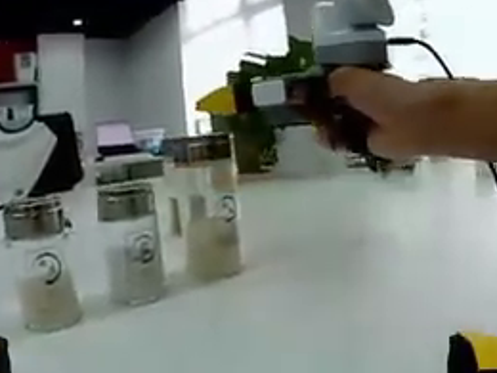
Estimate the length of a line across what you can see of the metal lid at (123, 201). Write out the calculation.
Actual span ≈ 4.1 cm
Endpoints: (98, 201), (153, 201)
Span in pixels = 153 - 98 = 55 px
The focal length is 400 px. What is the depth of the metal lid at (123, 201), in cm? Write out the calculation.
Distance = focal length · actual span / span in pixels = 400 · 4.1 / 55 = 29.8 cm
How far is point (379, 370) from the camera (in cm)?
17.0
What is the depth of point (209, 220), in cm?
32.6
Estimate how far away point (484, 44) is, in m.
1.941
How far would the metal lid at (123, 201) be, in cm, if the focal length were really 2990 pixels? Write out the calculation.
Distance = focal length · actual span / span in pixels = 2990 · 4.1 / 55 = 222.9 cm
